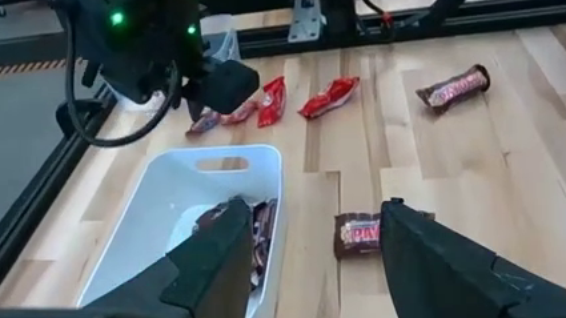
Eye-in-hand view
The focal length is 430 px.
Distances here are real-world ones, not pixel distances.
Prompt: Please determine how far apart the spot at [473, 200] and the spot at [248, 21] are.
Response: Approximately 55.3 cm.

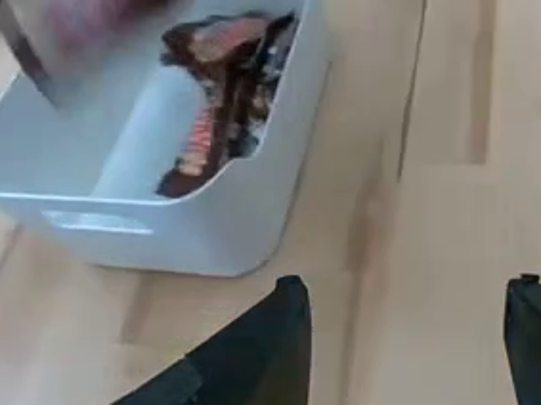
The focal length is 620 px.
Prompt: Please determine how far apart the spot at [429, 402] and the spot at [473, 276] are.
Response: Approximately 6.1 cm.

